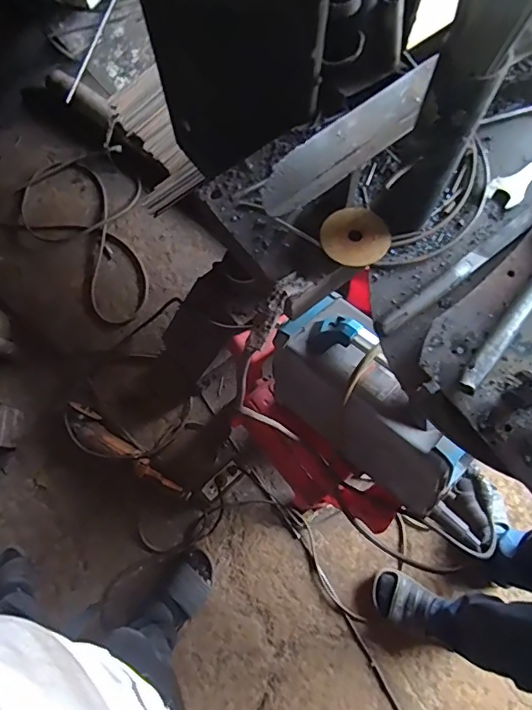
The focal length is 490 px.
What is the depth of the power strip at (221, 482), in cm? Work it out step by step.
Edges: (203, 499), (239, 467)
Physical span ≈ 12.2 cm
Span in pixels = sqrt((239 - 203)^2 + (499 - 467)^2) = 48 px
Distance = focal length * physical span / span in pixels = 490 * 12.2 / 48 = 124.5 cm
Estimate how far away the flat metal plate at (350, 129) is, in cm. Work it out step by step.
Edges: (262, 204), (428, 87)
Physical span ≈ 20.2 cm
Span in pixels = sqrt((428 - 262)^2 + (204 - 87)^2) = 203 px
Distance = focal length * physical span / span in pixels = 490 * 20.2 / 203 = 48.8 cm
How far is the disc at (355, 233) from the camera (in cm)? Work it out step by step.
Edges: (319, 237), (391, 237)
Physical span ≈ 8.0 cm
Span in pixels = 391 - 319 = 72 px
Distance = focal length * physical span / span in pixels = 490 * 8.0 / 72 = 54.4 cm
